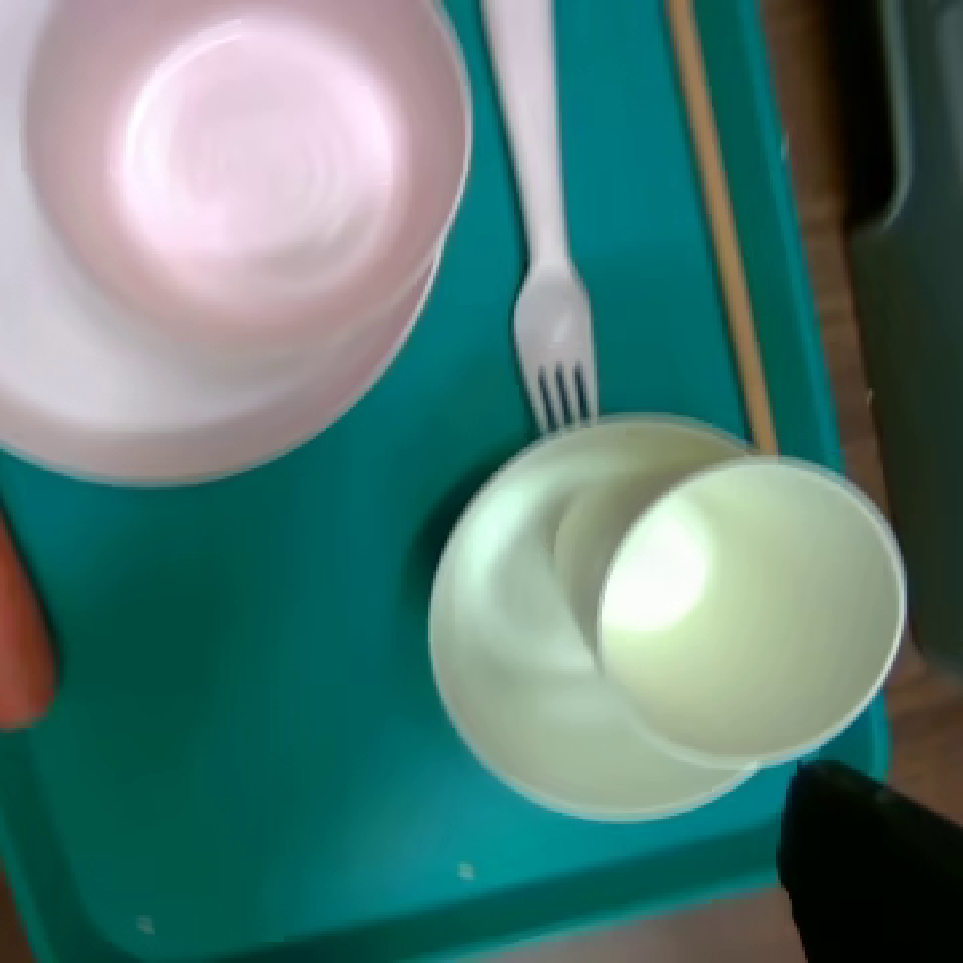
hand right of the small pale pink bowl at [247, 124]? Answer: Yes
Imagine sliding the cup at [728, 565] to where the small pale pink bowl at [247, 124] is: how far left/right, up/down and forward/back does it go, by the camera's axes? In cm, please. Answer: Left: 15.4 cm, up: 13.8 cm, back: 1.0 cm
